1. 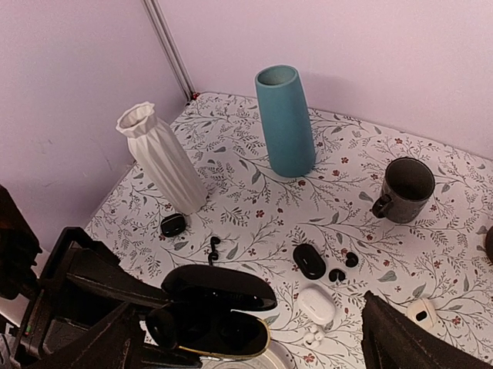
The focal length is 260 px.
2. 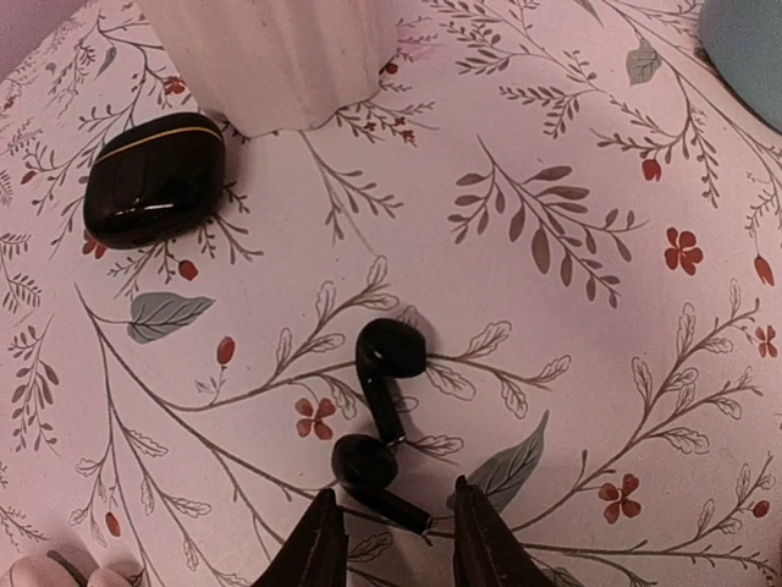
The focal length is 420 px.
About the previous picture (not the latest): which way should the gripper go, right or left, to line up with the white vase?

Left.

